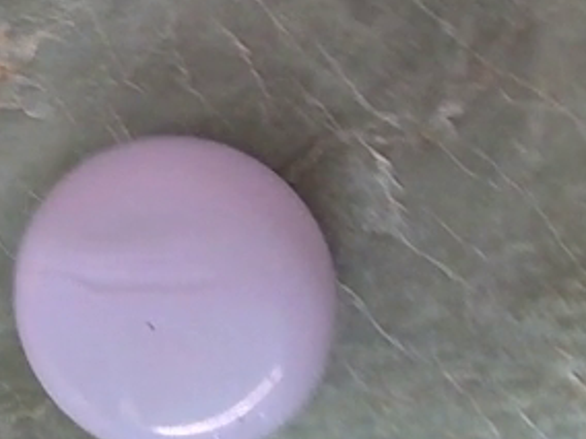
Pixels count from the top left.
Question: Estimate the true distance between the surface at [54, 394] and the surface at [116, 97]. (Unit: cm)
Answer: 4.7 centimeters

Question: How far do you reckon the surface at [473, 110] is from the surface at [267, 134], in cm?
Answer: 3.2 centimeters

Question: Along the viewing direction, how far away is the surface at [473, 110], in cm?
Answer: 12.2 centimeters

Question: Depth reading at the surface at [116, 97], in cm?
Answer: 13.0 centimeters

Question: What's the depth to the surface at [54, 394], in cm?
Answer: 12.6 centimeters

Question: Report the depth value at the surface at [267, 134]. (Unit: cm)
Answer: 12.8 centimeters

